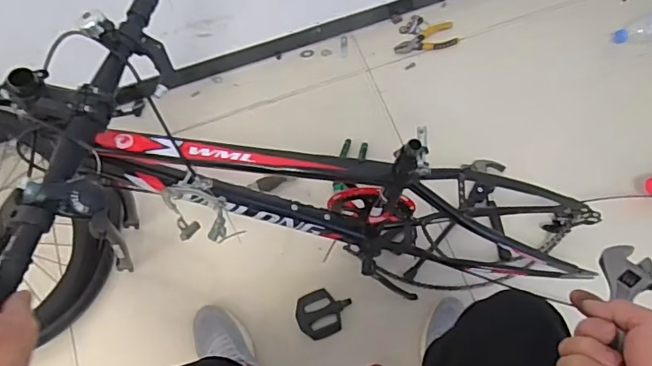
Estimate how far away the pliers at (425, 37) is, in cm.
124.4
